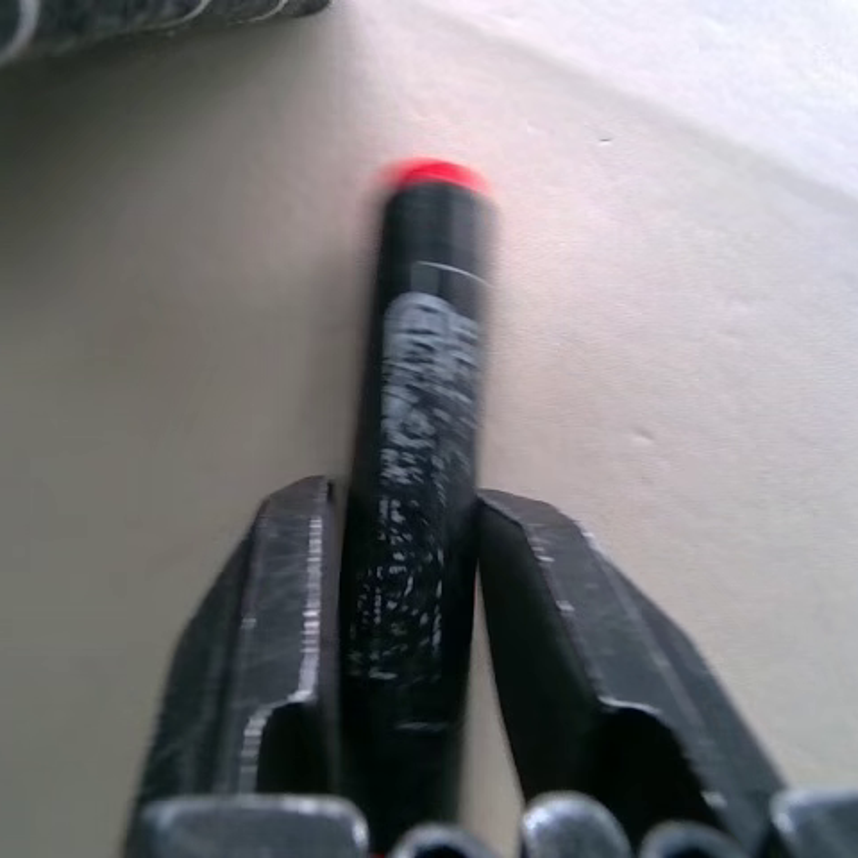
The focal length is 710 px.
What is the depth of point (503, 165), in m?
0.122
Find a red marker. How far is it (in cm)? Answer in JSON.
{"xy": [419, 410], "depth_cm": 9.4}
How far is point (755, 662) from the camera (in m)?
0.103
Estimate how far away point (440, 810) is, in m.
0.081
